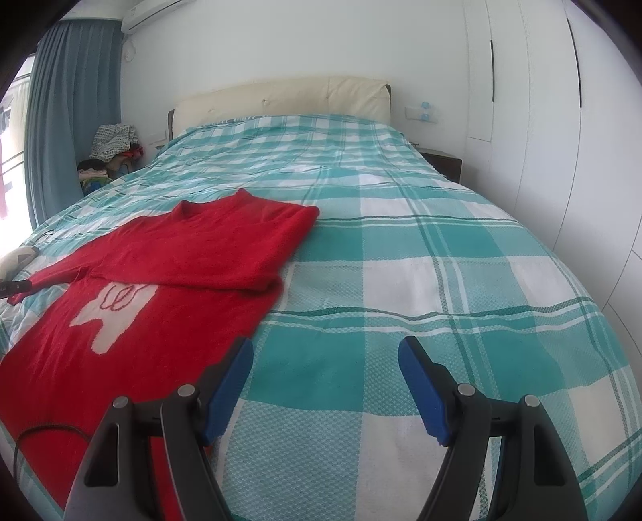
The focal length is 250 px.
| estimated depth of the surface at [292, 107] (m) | 1.302 |
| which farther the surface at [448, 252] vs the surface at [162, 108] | surface at [162, 108] |
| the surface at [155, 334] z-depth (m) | 0.169 |
